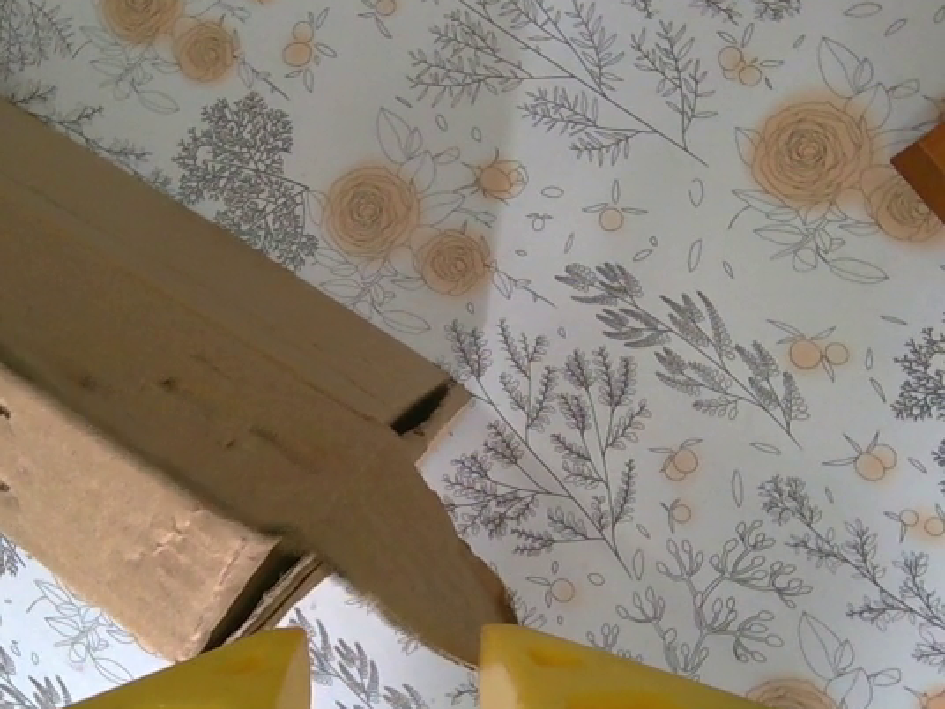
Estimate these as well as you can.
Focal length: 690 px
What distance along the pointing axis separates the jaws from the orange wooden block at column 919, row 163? about 18.7 centimetres
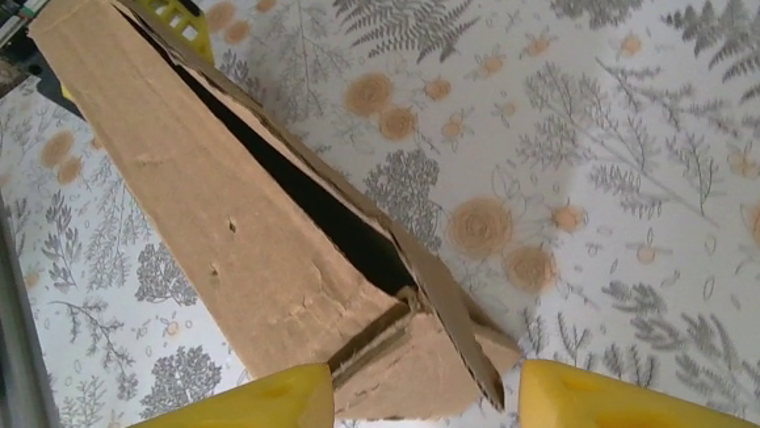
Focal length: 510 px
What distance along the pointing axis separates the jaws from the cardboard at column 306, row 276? about 5.8 centimetres
